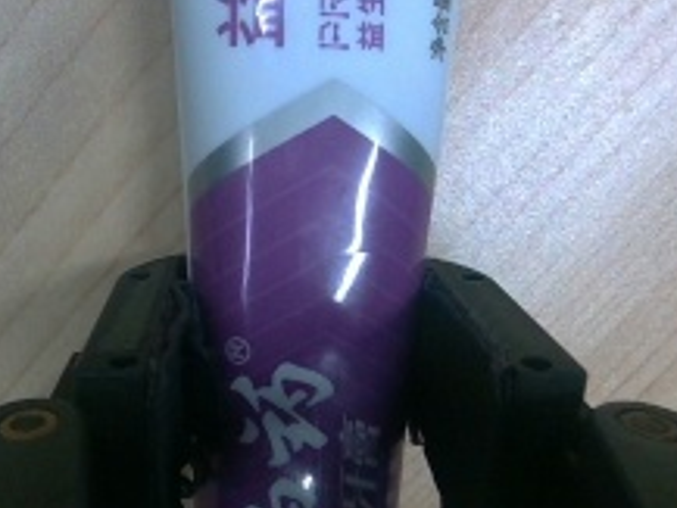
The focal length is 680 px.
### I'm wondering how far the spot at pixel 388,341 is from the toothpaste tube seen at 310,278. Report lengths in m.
0.012 metres

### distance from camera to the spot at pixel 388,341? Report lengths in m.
It's roughly 0.077 metres from the lens.

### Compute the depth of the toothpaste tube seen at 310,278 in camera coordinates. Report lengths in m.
Somewhere near 0.073 metres.

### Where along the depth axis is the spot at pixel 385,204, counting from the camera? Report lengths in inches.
Roughly 2.9 inches from the viewpoint.

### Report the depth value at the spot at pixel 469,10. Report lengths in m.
0.103 metres.

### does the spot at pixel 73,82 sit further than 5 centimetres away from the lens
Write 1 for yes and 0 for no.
1

